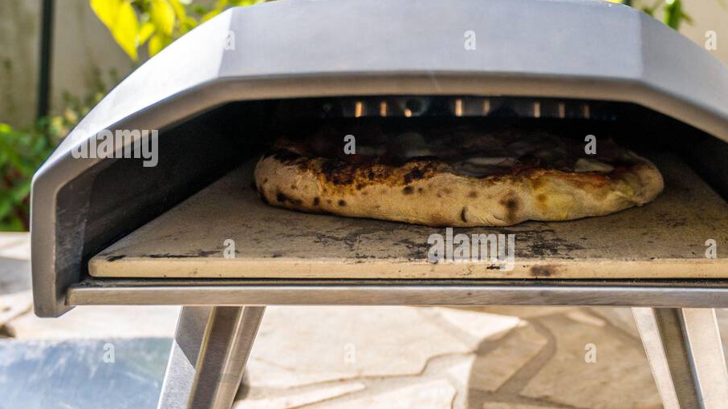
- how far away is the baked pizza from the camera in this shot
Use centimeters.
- About 65.7 cm
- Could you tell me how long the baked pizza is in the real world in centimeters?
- About 23.9 cm
